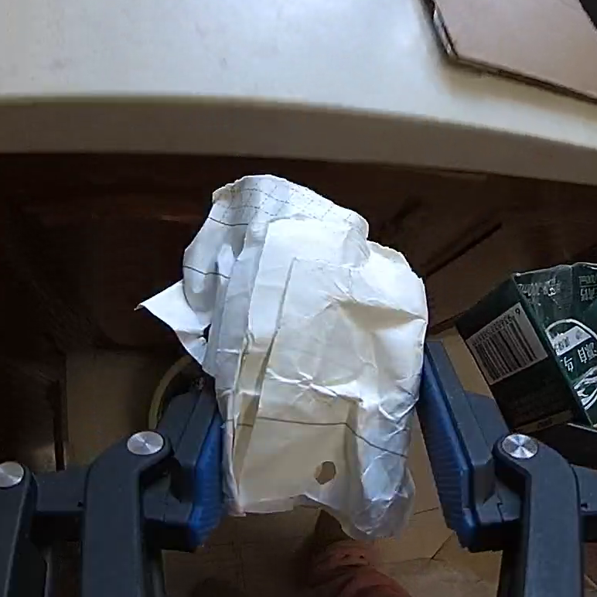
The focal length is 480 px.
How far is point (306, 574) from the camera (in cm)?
72.5
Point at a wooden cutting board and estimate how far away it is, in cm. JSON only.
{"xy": [510, 9], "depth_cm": 26.4}
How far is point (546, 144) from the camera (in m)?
0.241
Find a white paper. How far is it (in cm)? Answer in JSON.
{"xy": [303, 317], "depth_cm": 9.5}
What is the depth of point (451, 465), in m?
0.075
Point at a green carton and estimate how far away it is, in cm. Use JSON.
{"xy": [574, 331], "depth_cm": 12.1}
